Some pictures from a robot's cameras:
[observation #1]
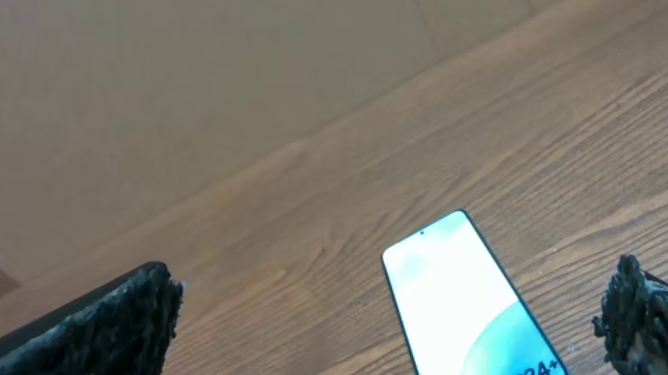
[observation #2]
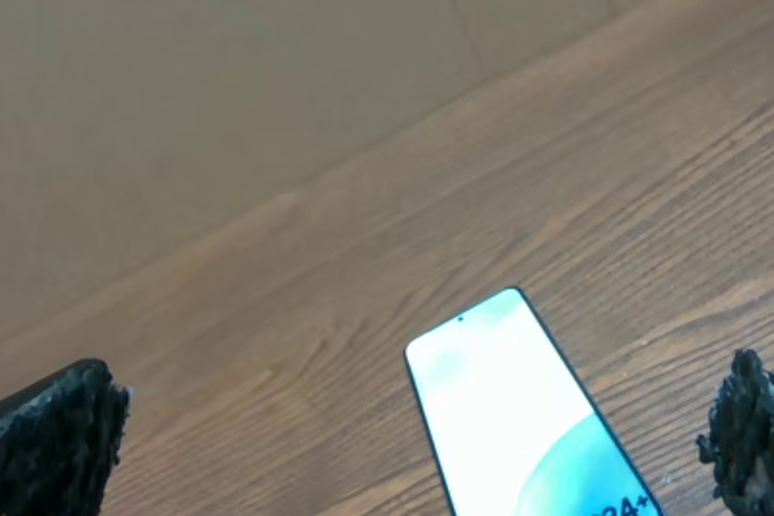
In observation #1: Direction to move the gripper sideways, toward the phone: right.
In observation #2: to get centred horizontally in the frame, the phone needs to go left.
